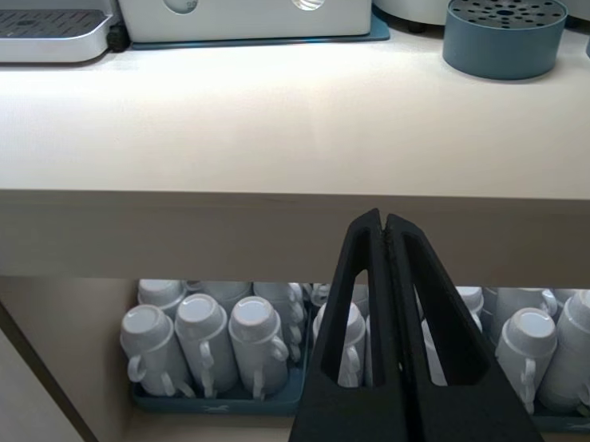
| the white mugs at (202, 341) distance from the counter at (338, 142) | 407 mm |
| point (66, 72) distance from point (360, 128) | 336 mm |
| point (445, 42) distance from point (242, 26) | 228 mm |
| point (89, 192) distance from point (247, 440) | 510 mm |
